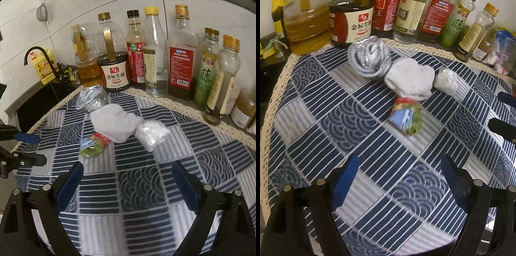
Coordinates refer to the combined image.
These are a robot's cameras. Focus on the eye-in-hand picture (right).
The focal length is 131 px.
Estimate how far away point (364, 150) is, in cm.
18.0
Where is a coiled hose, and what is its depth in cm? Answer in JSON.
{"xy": [369, 58], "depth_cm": 15.4}
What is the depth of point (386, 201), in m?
0.157
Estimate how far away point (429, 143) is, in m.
0.205
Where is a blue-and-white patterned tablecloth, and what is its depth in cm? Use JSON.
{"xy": [358, 116], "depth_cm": 19.6}
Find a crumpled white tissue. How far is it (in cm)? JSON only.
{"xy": [410, 80], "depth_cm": 18.8}
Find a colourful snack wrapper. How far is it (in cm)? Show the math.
Pixel: (406, 118)
Endpoints: (390, 113), (421, 120)
Apparent size = sqrt((421 - 390)^2 + (120 - 113)^2) = 32 px
True size ≈ 4.8 cm
Depth = focal length * true size / apparent size = 131 * 4.8 / 32 = 19.6 cm
